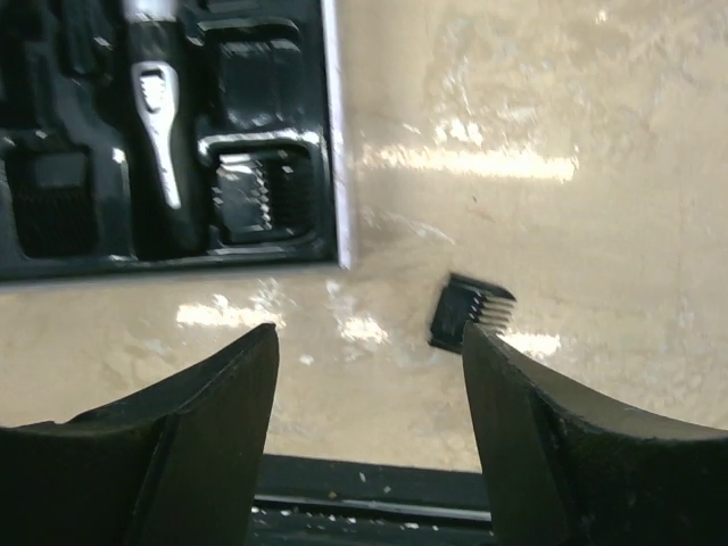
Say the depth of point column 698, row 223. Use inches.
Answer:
10.8
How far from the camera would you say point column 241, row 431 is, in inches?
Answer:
4.3
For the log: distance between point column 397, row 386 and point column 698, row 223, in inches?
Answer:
8.5
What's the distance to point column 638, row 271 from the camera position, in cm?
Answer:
28.1
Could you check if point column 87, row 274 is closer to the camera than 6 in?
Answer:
no
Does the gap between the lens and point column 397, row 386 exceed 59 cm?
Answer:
no
